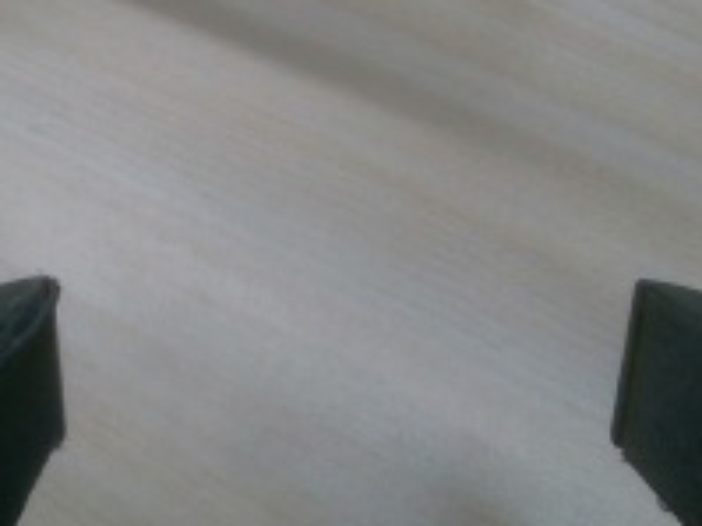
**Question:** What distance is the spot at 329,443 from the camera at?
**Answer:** 13.3 cm.

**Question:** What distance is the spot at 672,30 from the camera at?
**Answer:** 17.4 cm.

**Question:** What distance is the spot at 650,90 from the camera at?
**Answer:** 16.7 cm.

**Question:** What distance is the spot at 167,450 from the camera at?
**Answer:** 13.1 cm.

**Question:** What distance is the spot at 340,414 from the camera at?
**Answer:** 13.5 cm.

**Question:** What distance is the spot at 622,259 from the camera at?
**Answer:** 15.1 cm.

